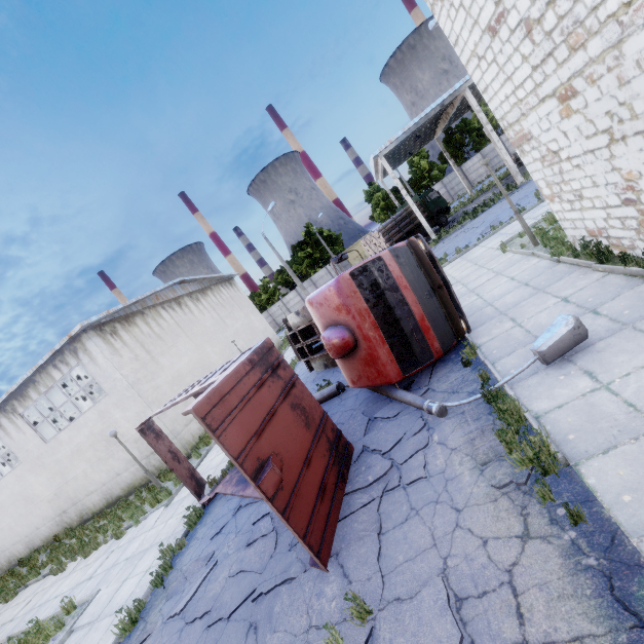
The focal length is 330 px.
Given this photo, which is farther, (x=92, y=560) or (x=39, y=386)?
(x=39, y=386)

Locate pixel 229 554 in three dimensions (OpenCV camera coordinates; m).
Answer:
(-1.93, 4.85, 6.92)

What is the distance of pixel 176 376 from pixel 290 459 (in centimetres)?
1507

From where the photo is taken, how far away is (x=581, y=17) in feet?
14.7

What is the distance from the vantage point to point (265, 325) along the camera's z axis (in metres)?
30.9

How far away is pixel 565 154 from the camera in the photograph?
21.8ft

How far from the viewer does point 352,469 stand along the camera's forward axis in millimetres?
6662

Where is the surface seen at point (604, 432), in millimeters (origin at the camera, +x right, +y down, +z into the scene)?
(3410, 1338, 3965)

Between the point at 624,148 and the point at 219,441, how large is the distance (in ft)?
25.1

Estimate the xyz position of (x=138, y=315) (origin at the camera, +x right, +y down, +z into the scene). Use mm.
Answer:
(-10396, -355, 18623)

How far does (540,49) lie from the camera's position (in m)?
5.50

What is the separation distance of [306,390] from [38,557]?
2311cm

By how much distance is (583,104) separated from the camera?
17.7 feet

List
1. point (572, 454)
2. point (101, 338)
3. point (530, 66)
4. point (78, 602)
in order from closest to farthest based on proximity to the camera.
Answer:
point (572, 454) → point (530, 66) → point (78, 602) → point (101, 338)

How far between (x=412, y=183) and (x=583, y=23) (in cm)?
4980

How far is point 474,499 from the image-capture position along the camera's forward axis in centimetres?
433

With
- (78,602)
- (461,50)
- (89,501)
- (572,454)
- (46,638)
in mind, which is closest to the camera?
(572,454)

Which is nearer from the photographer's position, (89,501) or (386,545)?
(386,545)

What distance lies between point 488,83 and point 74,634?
16682 millimetres

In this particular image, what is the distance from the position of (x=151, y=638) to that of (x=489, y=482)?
22.4ft

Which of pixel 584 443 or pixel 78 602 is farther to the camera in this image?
pixel 78 602

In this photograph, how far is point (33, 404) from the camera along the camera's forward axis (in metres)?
17.3

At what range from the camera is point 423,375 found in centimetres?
809
